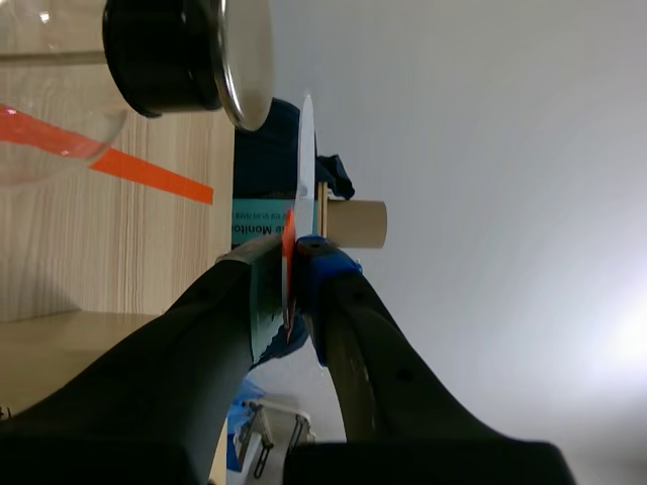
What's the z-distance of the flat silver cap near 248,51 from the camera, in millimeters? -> 123 millimeters
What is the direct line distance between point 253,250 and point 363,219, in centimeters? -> 52.4 centimeters
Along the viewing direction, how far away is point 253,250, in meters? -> 0.110 meters
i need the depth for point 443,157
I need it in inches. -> 41.8 inches
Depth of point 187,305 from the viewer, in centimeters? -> 8.2 centimeters
